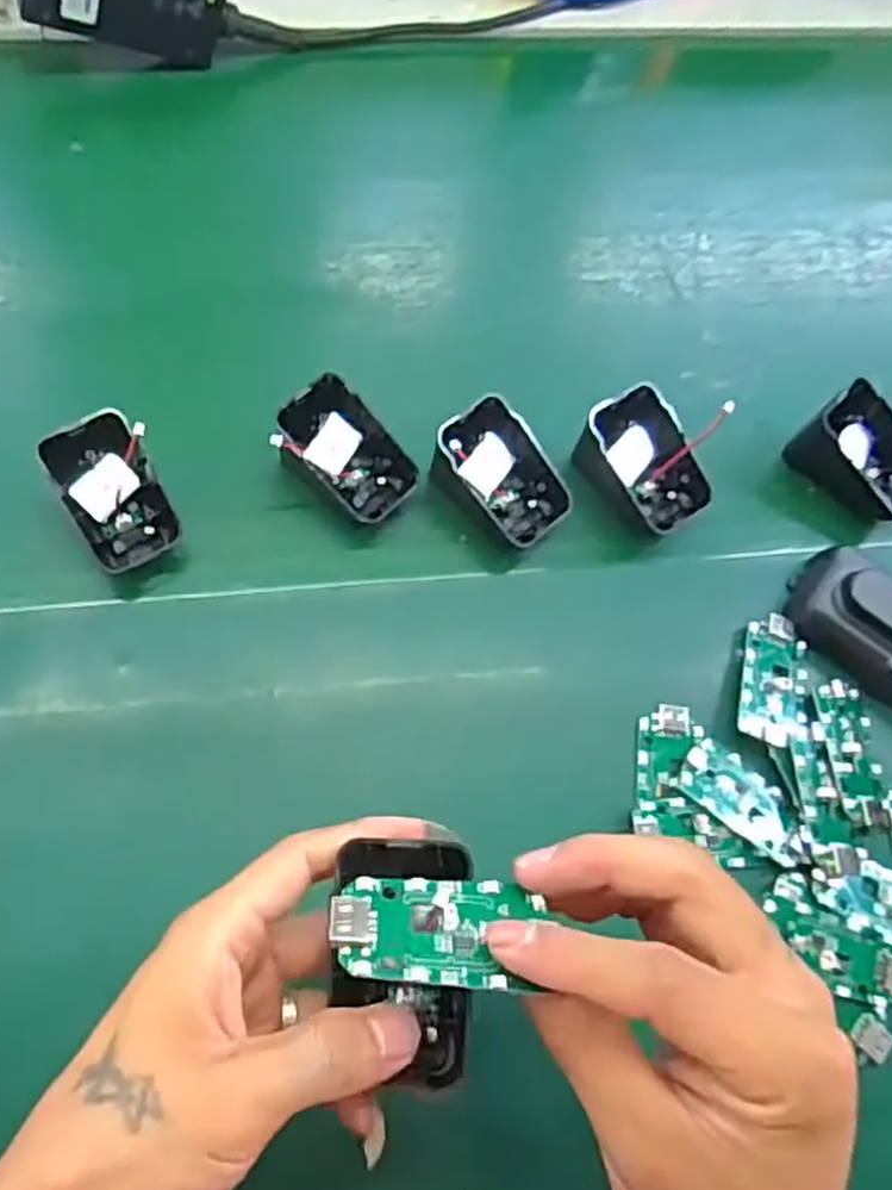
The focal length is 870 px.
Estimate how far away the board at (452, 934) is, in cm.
24.8
